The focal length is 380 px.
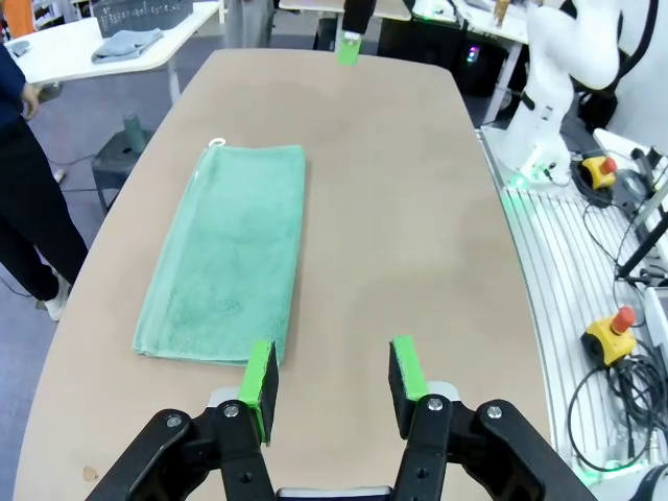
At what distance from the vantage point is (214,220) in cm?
49.4

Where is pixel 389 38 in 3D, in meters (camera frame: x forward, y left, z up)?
(1.732, -0.300, 1.144)

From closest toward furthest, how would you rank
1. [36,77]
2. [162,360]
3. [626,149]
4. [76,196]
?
[162,360]
[36,77]
[626,149]
[76,196]

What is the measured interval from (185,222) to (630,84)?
320.1cm

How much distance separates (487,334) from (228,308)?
0.308 m

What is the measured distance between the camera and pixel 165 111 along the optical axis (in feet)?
7.088

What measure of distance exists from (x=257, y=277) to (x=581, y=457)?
556 millimetres

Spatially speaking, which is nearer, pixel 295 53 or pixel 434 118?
pixel 434 118

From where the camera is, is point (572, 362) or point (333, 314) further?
point (572, 362)

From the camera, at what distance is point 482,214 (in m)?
0.546

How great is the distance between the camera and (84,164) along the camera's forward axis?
1840 millimetres

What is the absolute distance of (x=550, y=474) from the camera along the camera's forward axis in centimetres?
7.1

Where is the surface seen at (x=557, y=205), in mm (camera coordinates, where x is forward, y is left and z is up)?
(794, -542, 127)

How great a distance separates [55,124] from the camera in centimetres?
208.5

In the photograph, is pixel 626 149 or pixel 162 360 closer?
pixel 162 360

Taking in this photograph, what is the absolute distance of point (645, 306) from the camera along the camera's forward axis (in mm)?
600

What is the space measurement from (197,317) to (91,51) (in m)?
1.031

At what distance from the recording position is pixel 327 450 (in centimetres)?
33.6

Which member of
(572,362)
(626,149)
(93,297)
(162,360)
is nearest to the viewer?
(162,360)

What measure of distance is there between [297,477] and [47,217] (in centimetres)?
92.4

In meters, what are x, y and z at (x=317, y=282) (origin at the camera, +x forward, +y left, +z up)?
(0.451, 0.017, -0.029)

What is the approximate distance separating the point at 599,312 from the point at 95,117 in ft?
9.339

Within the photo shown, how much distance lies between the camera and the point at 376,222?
0.515 meters
